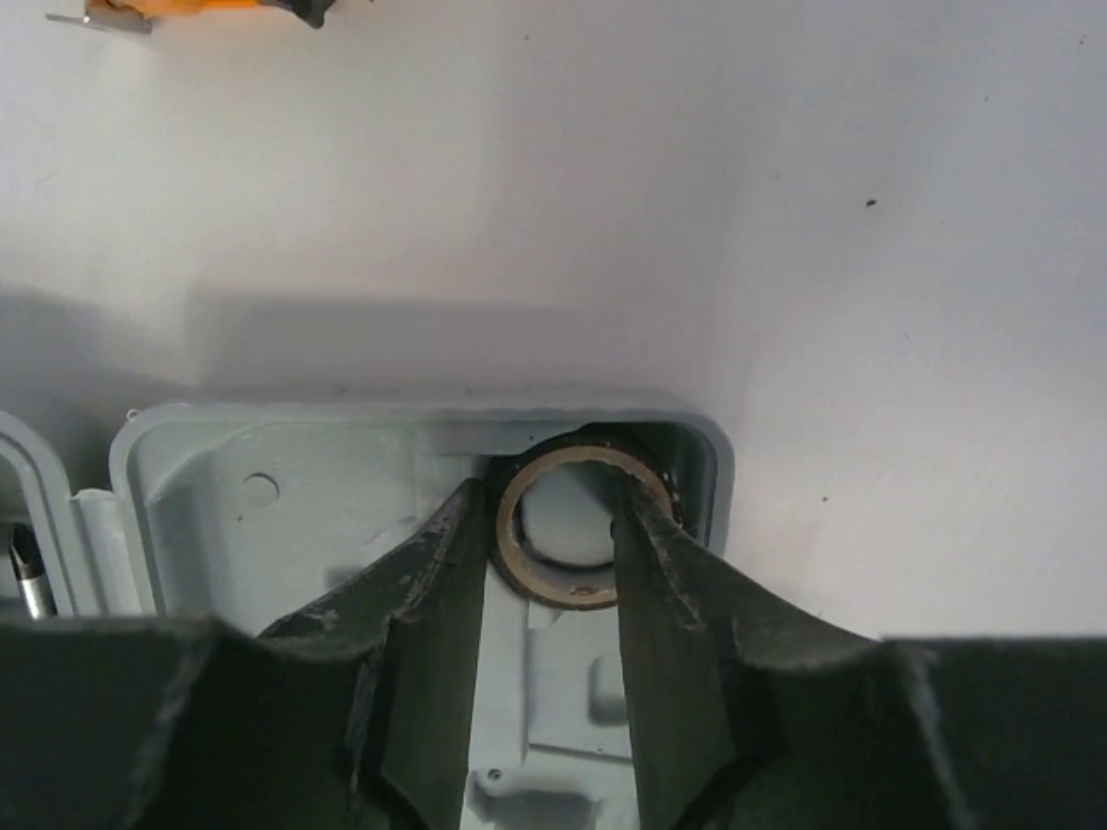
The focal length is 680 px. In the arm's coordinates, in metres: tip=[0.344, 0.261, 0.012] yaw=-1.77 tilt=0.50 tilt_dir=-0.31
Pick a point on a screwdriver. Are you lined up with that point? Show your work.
Screwdriver: pixel (25, 552)
Going straight down, the gripper lands at: (550, 491)
Error right in the picture ≈ -0.110 m
Error up in the picture ≈ -0.008 m
Picture right, in the arm's axes = (cos(yaw), sin(yaw)) = (cos(-1.77), sin(-1.77)) = (-0.198, -0.980)
Picture up, in the arm's axes = (-sin(yaw), cos(yaw)) = (0.980, -0.198)
Move = error right · picture right + error up · picture up = -0.110 · (-0.198, -0.980) + (-0.008) · (0.980, -0.198) = (0.014, 0.109) m
New position = tip + move = (0.344, 0.261) + (0.014, 0.109) = (0.358, 0.370) m
Distance to move = √(0.014² + 0.109²) = 0.110 m
Lined up (within 0.02 m)? 0.110 ≥ 0.02, so no
